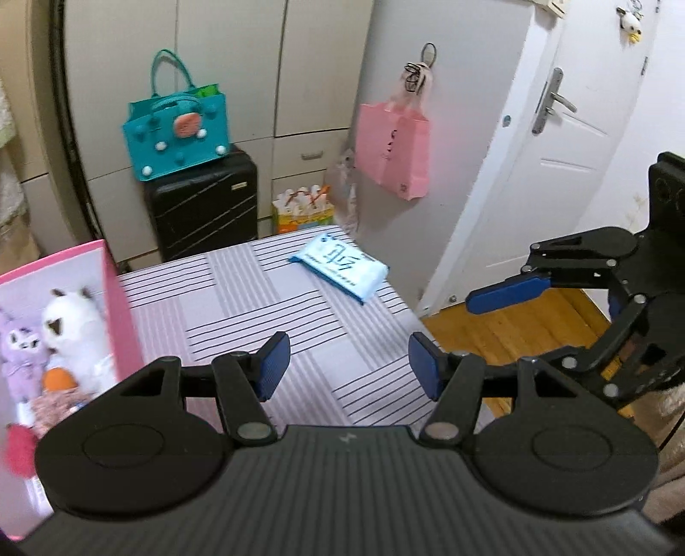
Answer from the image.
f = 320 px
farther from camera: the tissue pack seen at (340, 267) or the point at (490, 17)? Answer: The point at (490, 17)
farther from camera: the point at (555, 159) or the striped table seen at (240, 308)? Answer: The point at (555, 159)
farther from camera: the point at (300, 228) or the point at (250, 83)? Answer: The point at (300, 228)
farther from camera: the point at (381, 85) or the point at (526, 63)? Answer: The point at (381, 85)
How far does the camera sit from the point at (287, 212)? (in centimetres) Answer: 123.2 centimeters
